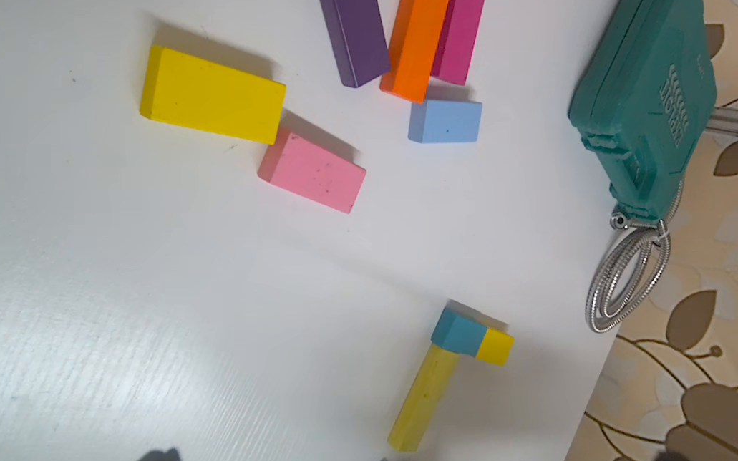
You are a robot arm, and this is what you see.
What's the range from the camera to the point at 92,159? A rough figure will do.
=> I'd say 22 cm.
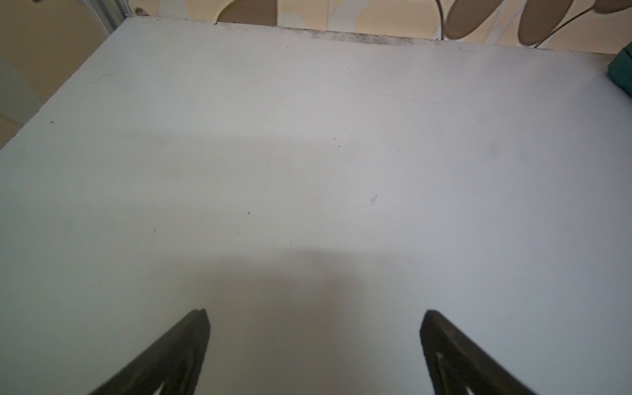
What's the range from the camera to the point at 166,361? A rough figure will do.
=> I'd say 7 cm.
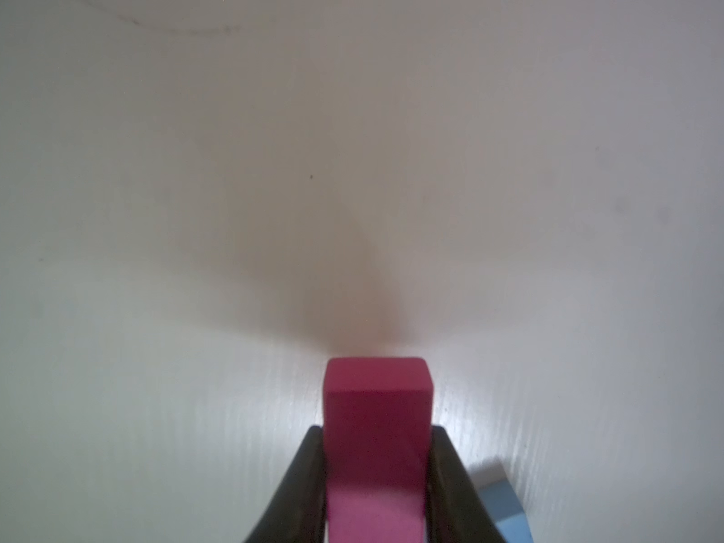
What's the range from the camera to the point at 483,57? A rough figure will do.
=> I'd say 9 cm.
